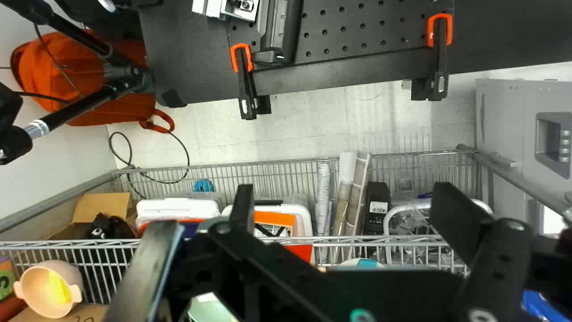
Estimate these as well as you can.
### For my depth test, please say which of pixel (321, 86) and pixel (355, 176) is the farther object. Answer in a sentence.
When pixel (321, 86) and pixel (355, 176) are compared by camera distance, the farther is pixel (355, 176).

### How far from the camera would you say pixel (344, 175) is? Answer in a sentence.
The z-distance from the camera to pixel (344, 175) is 3.7 ft.

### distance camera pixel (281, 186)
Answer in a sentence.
Pixel (281, 186) sits 4.1 ft from the camera.

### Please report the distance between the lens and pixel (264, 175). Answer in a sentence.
The estimated depth of pixel (264, 175) from the camera is 4.1 ft.

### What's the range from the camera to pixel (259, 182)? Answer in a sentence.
The estimated depth of pixel (259, 182) from the camera is 4.2 ft.

